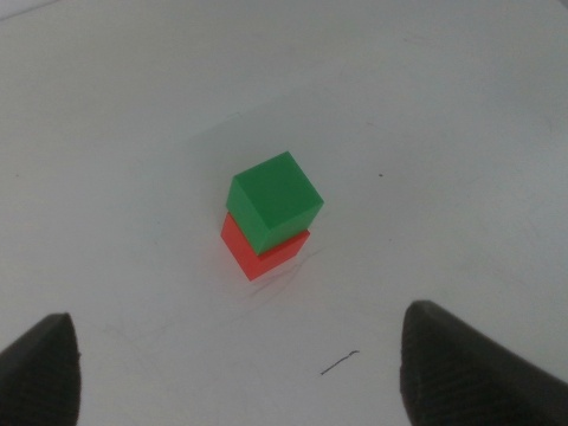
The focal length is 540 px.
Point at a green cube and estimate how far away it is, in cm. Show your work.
Pixel: (276, 201)
Endpoints: (237, 223), (306, 179)
Apparent size = √((306 - 237)² + (223 - 179)²) = 82 px
Actual size ≈ 6.2 cm
Distance = focal length × actual size / apparent size = 540 × 6.2 / 82 = 40.8 cm
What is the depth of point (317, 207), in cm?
38.8
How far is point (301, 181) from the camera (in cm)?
38.7
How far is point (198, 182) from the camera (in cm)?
51.5
